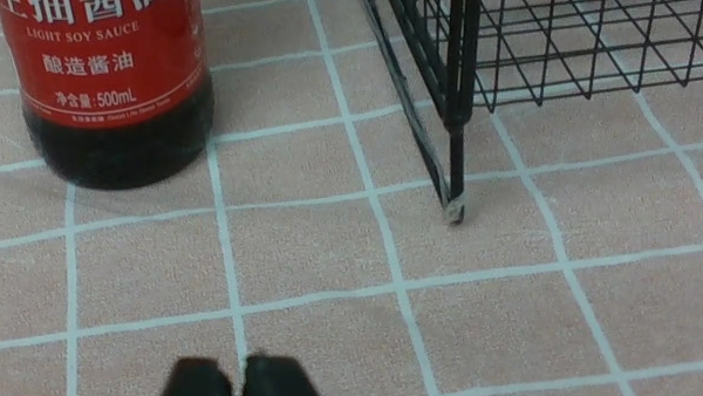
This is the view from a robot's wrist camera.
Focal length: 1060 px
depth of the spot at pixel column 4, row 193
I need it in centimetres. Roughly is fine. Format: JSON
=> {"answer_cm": 34}
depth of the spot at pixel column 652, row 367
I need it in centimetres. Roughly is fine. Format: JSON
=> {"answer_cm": 29}
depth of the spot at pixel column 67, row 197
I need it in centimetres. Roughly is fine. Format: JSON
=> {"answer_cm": 34}
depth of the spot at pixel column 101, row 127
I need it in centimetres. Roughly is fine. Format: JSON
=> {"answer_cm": 32}
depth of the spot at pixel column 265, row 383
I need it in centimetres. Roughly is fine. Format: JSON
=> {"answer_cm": 11}
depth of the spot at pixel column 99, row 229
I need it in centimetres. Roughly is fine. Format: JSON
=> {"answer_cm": 33}
